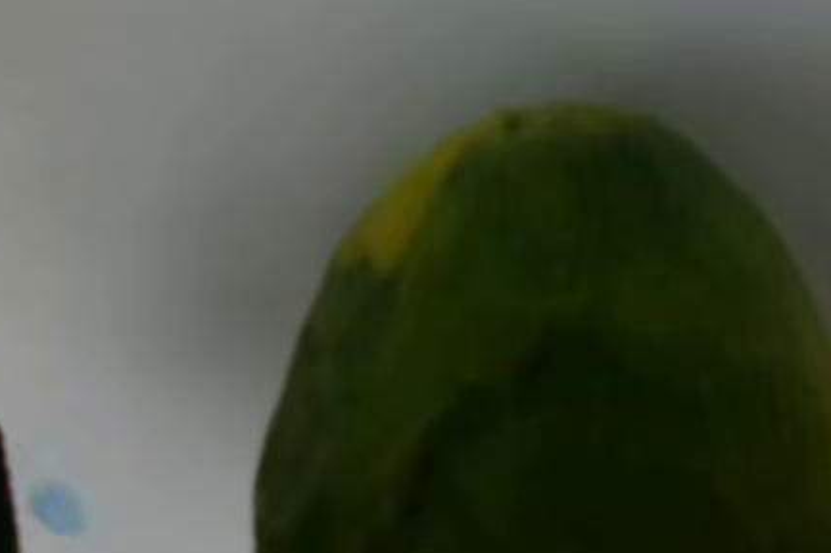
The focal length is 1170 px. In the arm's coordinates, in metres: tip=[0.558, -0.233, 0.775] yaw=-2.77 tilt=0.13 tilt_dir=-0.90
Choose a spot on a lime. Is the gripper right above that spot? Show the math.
Lime: pixel (569, 377)
Spot straight below the gripper: (462, 461)
Error right in the picture ~ 0.008 m
Error up in the picture ~ 0.016 m
Picture right, in the arm's axes = (cos(yaw), sin(yaw)) = (cos(-2.77), sin(-2.77)) = (-0.932, -0.363)
Picture up, in the arm's axes = (-sin(yaw), cos(yaw)) = (0.363, -0.932)
Move = error right * picture right + error up * picture up = 0.008 * (-0.932, -0.363) + 0.016 * (0.363, -0.932) = (-0.002, -0.018) m
New position = tip + move = (0.558, -0.233) + (-0.002, -0.018) = (0.556, -0.251) m
Length of the move = sqrt((-0.002)**2 + (-0.018)**2) = 0.018 m
Lined up (within 0.02 m)? 0.018 < 0.02, so yes
